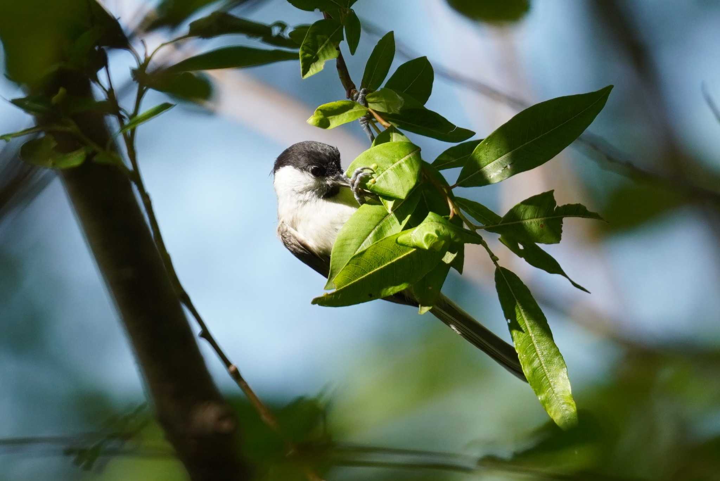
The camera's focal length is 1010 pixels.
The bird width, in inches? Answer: 1.4
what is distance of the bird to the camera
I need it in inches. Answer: 13.0
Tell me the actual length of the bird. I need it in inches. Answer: 4.3
